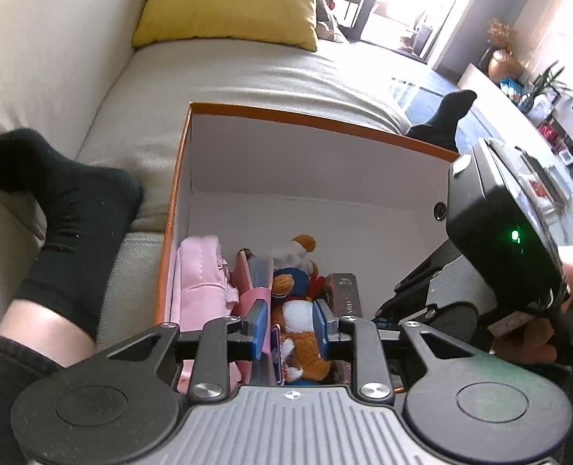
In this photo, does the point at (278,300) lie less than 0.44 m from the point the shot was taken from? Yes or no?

yes

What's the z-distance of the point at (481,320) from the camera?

0.130 m

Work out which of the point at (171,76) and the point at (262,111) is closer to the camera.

the point at (262,111)

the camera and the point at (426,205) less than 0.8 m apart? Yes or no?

yes

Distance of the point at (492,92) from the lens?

1.578 m

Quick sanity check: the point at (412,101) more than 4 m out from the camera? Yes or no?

no

